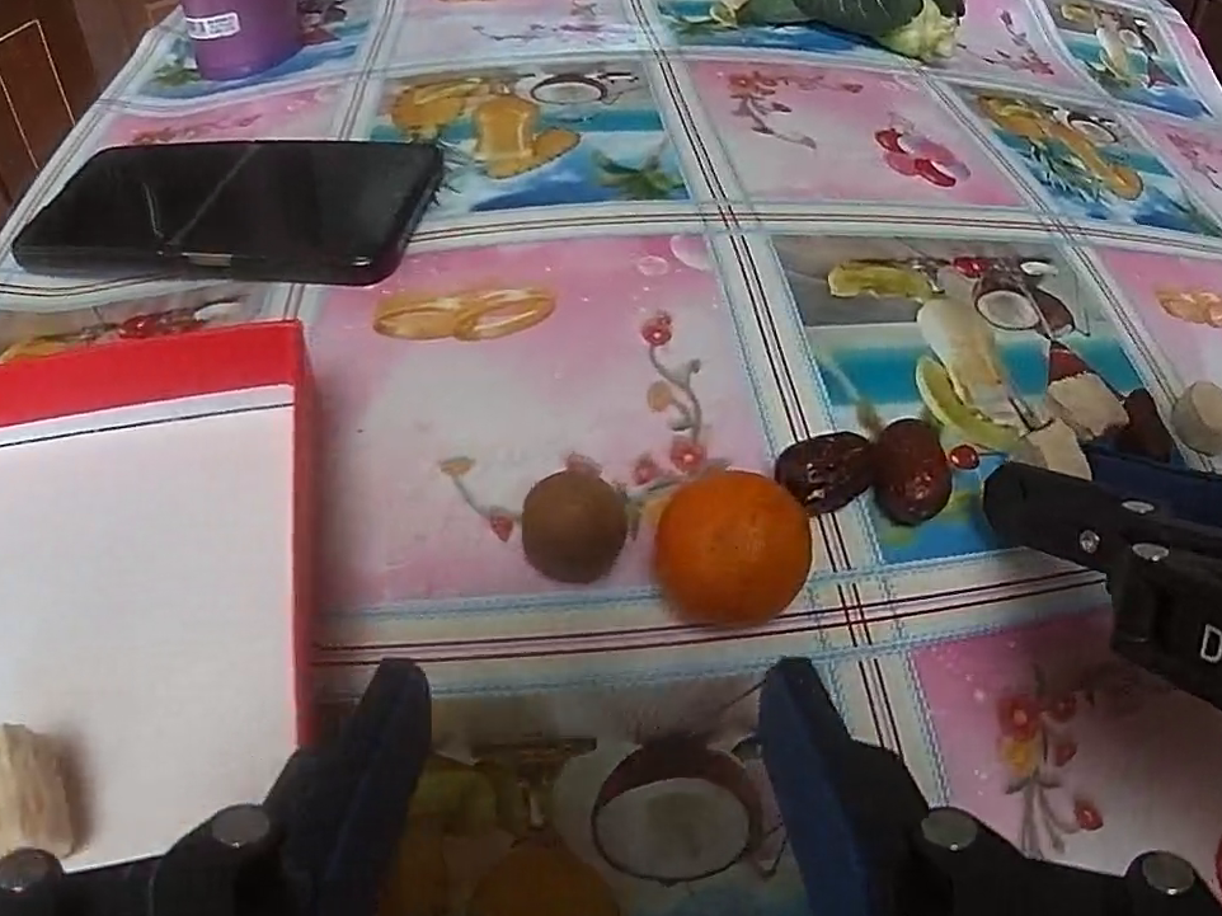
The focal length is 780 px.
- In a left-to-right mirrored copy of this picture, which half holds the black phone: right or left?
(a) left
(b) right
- b
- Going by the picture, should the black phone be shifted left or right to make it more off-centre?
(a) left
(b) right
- a
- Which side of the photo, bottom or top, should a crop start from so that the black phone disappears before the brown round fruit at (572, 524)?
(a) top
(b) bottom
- a
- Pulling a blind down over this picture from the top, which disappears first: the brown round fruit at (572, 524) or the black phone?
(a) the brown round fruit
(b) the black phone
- b
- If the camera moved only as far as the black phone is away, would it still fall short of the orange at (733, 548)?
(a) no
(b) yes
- a
